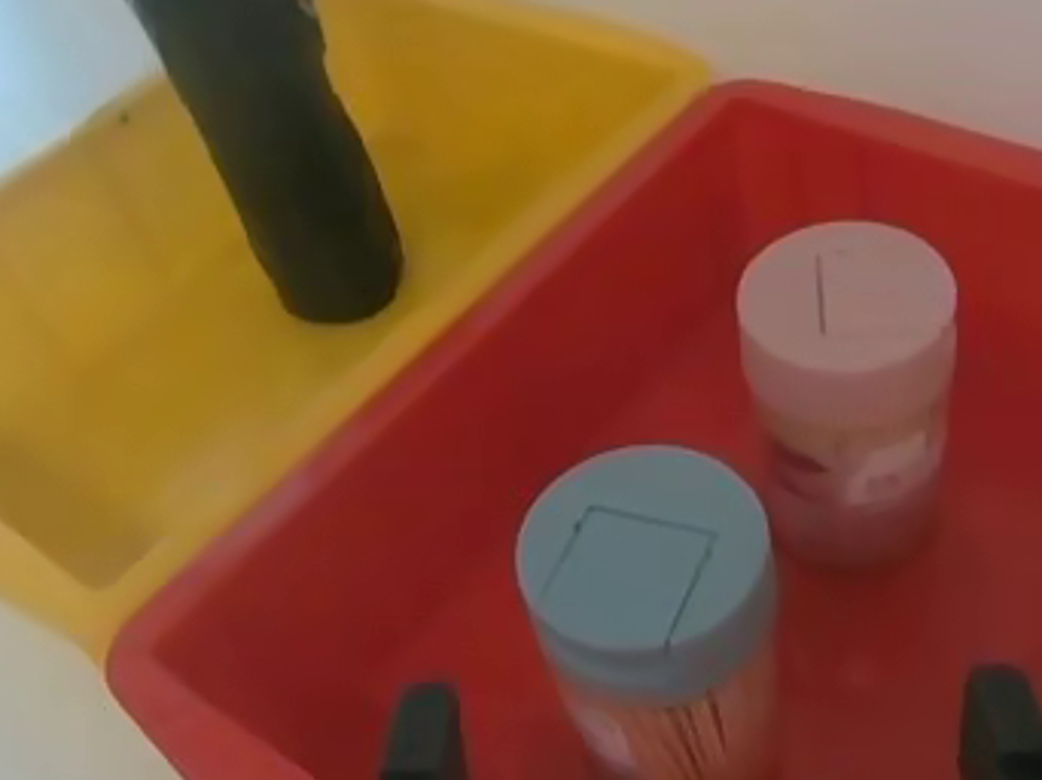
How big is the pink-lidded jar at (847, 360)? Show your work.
Actual size: about 8.7 cm
Endpoints: (847, 223), (847, 565)
Size in the image = 565 - 223 = 342 px
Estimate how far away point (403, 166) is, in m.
0.462
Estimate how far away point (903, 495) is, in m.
0.296
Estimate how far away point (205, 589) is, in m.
0.256
